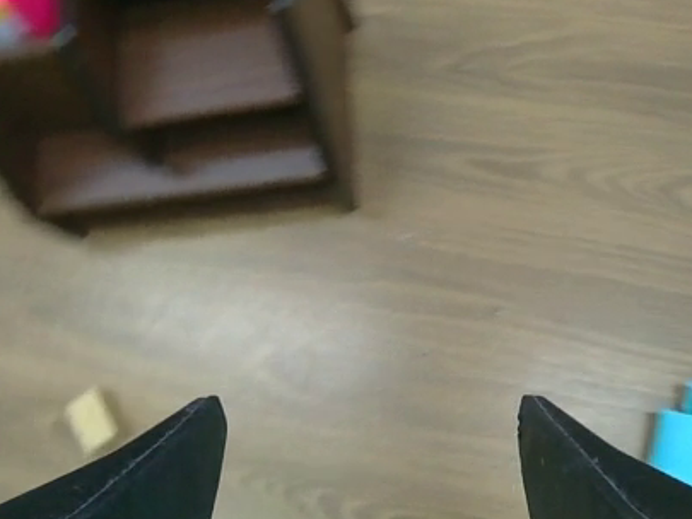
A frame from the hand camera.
Between the spot at pixel 195,427 and the spot at pixel 156,480, the one that comes first in depth is the spot at pixel 156,480.
Seen from the camera, of the spot at pixel 527,12 and the spot at pixel 397,446 the further one is the spot at pixel 527,12.
The depth at the spot at pixel 453,321 is 37.4 cm.
Along the camera's viewing axis, the spot at pixel 486,190 is 39.1 cm out.
From the lens, the spot at pixel 450,104 is about 41.1 cm away.
